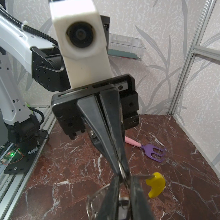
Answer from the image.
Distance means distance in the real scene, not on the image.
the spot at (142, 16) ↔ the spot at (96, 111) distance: 65.3 centimetres
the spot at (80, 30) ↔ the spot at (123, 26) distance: 61.8 centimetres
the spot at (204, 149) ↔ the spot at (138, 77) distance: 50.6 centimetres
